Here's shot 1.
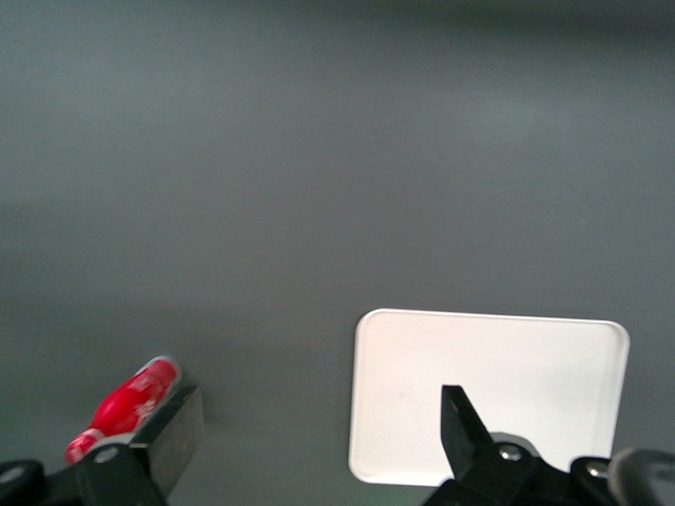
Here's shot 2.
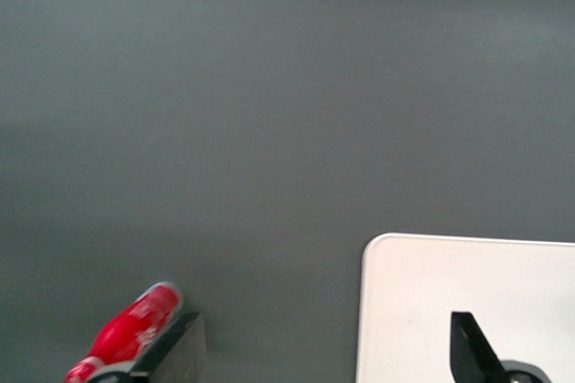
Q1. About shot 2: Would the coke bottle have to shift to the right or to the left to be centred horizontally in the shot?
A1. right

